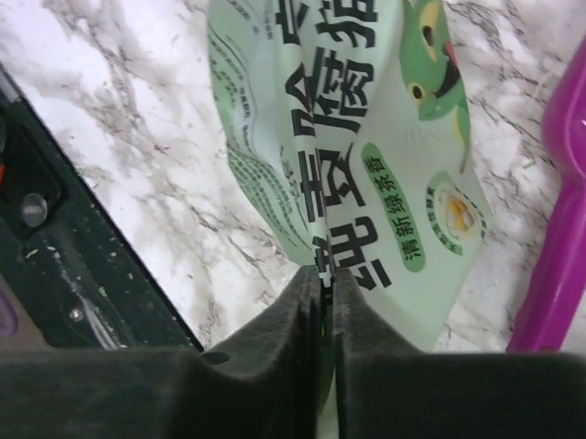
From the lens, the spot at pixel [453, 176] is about 18 centimetres away.
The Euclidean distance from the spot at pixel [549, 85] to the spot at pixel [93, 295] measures 39 centimetres.
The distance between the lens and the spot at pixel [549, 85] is 24 centimetres.
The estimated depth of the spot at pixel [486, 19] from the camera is 26 centimetres.
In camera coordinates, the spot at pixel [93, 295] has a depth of 39 centimetres.
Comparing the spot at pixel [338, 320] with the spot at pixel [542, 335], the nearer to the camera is the spot at pixel [338, 320].
